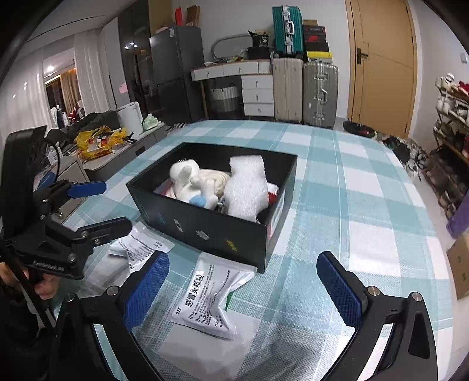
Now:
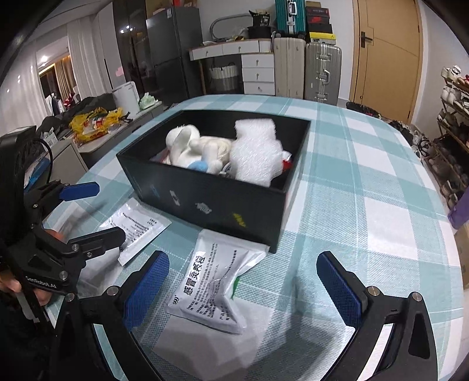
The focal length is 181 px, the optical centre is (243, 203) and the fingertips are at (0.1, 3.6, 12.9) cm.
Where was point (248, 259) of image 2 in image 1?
[239, 278]
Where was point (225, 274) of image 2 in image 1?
[220, 289]
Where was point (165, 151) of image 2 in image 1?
[168, 182]
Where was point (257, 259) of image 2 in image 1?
[247, 278]
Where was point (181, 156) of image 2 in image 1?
[183, 190]
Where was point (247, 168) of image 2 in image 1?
[237, 204]
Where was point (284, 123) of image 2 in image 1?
[273, 158]
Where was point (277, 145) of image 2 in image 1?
[264, 183]
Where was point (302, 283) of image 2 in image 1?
[286, 298]
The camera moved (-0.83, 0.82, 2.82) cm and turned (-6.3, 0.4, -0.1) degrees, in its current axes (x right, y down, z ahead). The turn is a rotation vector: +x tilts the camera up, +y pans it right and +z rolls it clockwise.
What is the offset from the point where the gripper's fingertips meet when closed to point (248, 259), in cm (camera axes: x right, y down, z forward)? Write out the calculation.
Same point in image 1: (239, 278)
Lens distortion: small
Corrected for the turn = (239, 278) rotated by (6.3, -0.4, 0.1) degrees = (238, 256)
Shift in x = 238 - 248 = -10 px
Pixels from centre = 238 - 243 = -5 px
Depth = (focal length * move right - pixels from centre * move ahead) / shift = (181 * (-0.83) - (-5) * 2.82) / (-10) = (-150.23 - (-14.1)) / (-10) = -136.13 / (-10) = 13.6 cm
Right of the camera ~ 0.4 cm
Down from the camera ~ 4.4 cm
Offset = (right, down, depth) - fingertips = (0.4, 4.4, 13.6) - (0.1, 3.6, 12.9) = (0.3, 0.8, 0.7) cm
Would closing now pinch that exact spot? yes
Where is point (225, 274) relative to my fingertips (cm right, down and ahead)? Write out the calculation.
Same point in image 1: (220, 289)
Lens distortion: small
Corrected for the turn = (220, 289) rotated by (6.3, -0.4, 0.1) degrees = (220, 266)
Shift in y = 266 - 274 = -8 px, too small to triangulate
Estimated depth ~ 12.8 cm
Right of the camera ~ -1.3 cm
Down from the camera ~ 5.3 cm
Offset = (right, down, depth) - fingertips = (-1.3, 5.3, 12.8) - (0.1, 3.6, 12.9) = (-1.4, 1.7, -0.1) cm
Would closing now pinch that exact spot? maybe
